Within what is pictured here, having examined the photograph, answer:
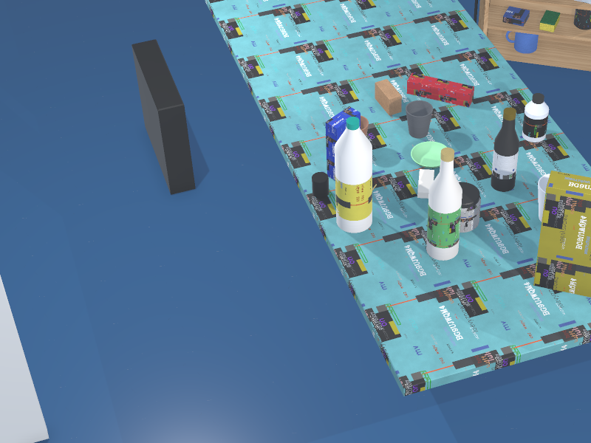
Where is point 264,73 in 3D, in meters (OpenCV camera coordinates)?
(-0.087, -0.421, 3.391)

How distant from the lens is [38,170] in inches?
172.10

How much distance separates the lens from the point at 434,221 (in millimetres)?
2736

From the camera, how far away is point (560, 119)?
14.622ft

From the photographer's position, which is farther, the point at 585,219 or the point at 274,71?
the point at 274,71

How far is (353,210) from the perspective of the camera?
111.92 inches

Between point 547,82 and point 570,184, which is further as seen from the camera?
point 547,82

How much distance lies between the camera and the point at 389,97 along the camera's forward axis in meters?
3.192

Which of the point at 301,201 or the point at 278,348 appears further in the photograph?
the point at 301,201

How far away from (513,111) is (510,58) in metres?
1.965

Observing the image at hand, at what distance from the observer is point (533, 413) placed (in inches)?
136.42

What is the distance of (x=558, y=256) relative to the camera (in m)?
2.651

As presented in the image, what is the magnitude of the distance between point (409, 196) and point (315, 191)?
0.777ft

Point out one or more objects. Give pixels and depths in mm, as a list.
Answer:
- bowl [428,154]: 3090 mm
- cup [419,118]: 3088 mm

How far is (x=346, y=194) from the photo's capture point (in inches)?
110.76

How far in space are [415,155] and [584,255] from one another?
61.2cm

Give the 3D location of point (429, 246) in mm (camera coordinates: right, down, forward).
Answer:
(316, 60, 2806)

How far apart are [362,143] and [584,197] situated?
20.53 inches
